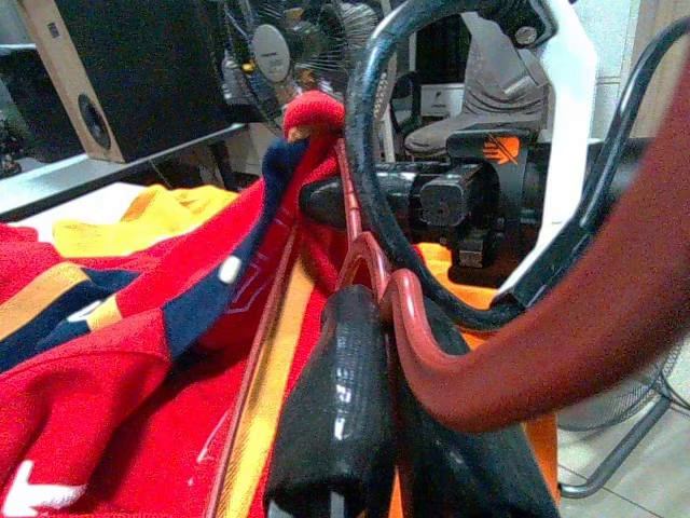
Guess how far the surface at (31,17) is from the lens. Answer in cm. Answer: About 85.7 centimeters.
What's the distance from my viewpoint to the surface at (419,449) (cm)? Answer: About 6.2 centimeters.
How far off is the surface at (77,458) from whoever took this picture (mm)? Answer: About 159 millimeters.
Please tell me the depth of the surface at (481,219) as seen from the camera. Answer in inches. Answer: About 6.2 inches.
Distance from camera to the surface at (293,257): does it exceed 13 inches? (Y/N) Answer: N.
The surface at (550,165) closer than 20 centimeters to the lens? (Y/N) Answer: Y.
